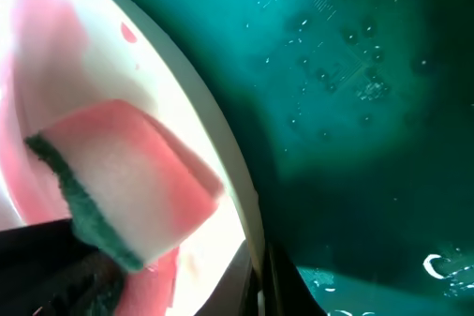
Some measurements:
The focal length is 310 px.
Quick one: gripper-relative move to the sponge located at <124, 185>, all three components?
Left by 0.04 m, up by 0.02 m, forward by 0.00 m.
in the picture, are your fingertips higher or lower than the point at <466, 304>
Higher.
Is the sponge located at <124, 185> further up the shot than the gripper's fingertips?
Yes.
